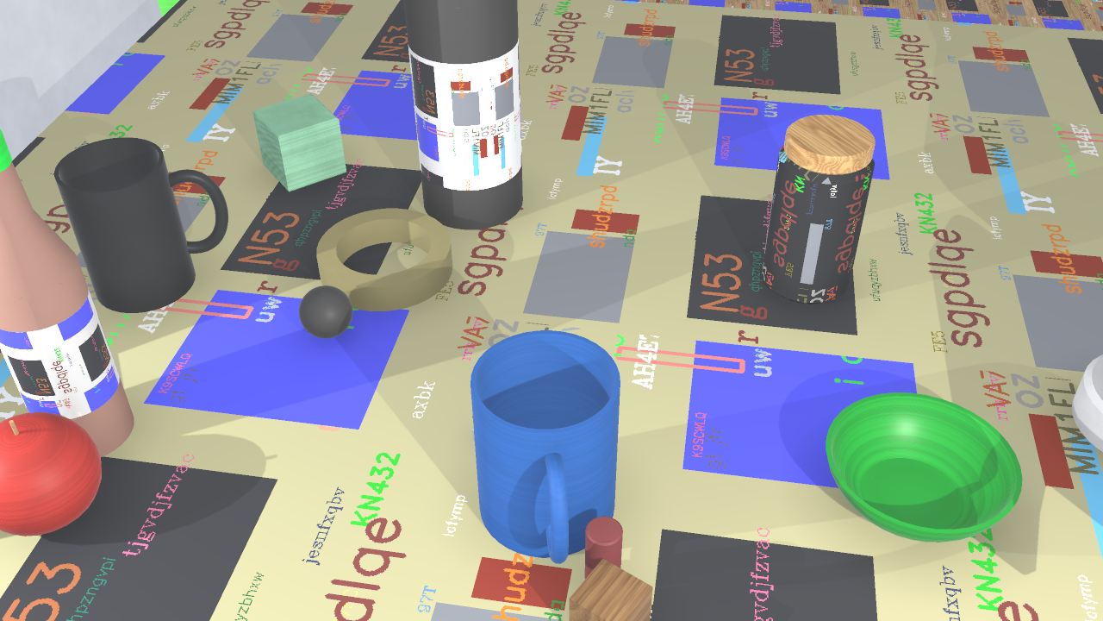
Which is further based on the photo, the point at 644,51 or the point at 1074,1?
the point at 1074,1

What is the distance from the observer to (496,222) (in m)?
0.933

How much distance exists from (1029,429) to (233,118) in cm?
77.6

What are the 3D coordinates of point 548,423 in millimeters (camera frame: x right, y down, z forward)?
(-2, 74, 707)

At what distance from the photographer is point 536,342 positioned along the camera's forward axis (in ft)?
2.172

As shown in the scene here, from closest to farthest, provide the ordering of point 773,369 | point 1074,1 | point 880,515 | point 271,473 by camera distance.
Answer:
point 880,515 → point 271,473 → point 773,369 → point 1074,1

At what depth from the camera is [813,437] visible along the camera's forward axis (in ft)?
2.425

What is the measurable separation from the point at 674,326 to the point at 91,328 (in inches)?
16.17

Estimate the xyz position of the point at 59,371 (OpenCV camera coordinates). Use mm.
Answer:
(-307, 38, 677)

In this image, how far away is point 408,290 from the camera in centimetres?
84.0

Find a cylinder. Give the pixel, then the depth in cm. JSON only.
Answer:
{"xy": [602, 542], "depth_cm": 61.5}

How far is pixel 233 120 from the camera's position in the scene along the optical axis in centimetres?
107.8

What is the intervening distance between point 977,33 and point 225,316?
0.881m

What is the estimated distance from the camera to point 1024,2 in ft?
9.460

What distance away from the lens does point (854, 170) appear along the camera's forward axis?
771mm

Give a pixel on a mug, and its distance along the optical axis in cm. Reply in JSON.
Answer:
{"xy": [535, 459], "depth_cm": 60.7}

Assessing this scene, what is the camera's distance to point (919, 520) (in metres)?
0.678

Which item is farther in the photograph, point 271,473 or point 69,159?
point 69,159

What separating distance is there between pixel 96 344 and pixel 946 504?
55.0 cm
